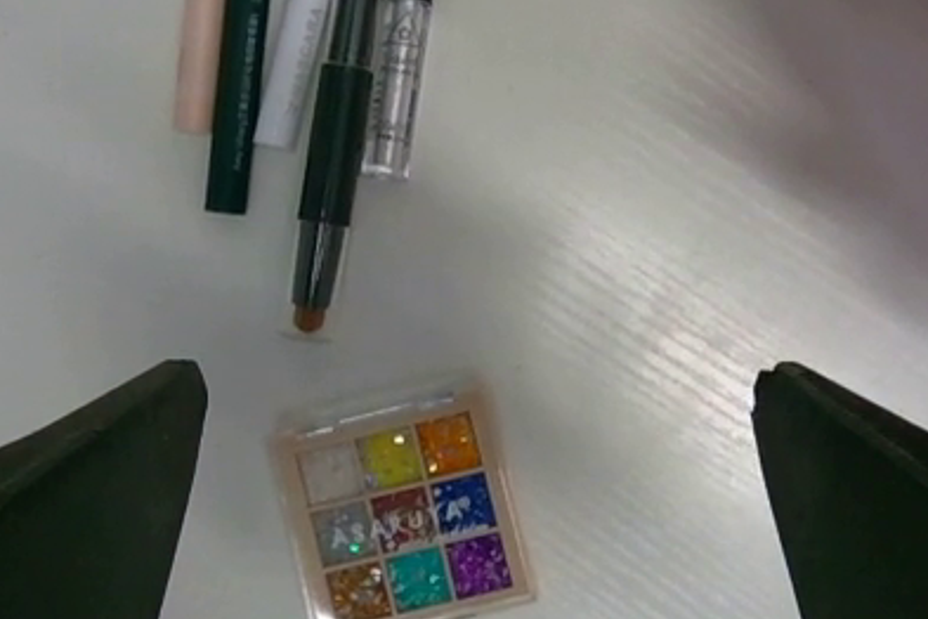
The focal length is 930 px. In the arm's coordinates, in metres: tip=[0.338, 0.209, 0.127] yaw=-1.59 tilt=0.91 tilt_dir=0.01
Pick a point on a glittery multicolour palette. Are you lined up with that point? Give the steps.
Glittery multicolour palette: pixel (407, 520)
Going straight down, the gripper lands at: (498, 342)
Gap right in the picture ≈ -0.028 m
Gap up in the picture ≈ -0.055 m
Picture right, in the arm's axes = (cos(yaw), sin(yaw)) = (cos(-1.59), sin(-1.59)) = (-0.019, -1.000)
Picture up, in the arm's axes = (-sin(yaw), cos(yaw)) = (1.000, -0.019)
Move = gap right × picture right + gap up × picture up = -0.028 × (-0.019, -1.000) + (-0.055) × (1.000, -0.019) = (-0.054, 0.029) m
Goal = tip + move = (0.338, 0.209) + (-0.054, 0.029) = (0.284, 0.238) m
Length of the move = √((-0.054)² + 0.029²) = 0.061 m
Lined up (within 0.02 m)? 0.061 ≥ 0.02, so no
